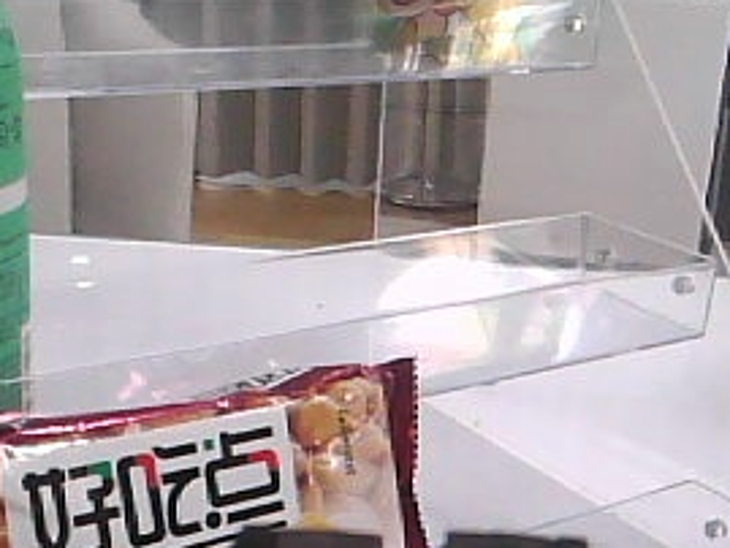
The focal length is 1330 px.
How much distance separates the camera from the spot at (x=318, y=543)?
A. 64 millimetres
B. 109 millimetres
B.

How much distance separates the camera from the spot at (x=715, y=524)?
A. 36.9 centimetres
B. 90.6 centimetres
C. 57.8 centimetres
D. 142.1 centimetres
C.

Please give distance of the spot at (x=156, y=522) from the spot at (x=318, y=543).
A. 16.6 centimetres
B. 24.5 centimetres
B.

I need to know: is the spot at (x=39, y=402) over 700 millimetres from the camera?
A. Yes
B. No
B.

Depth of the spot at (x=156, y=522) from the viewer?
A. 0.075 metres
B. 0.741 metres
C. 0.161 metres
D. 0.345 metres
D.

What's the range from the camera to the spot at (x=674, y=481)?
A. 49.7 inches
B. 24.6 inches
B.

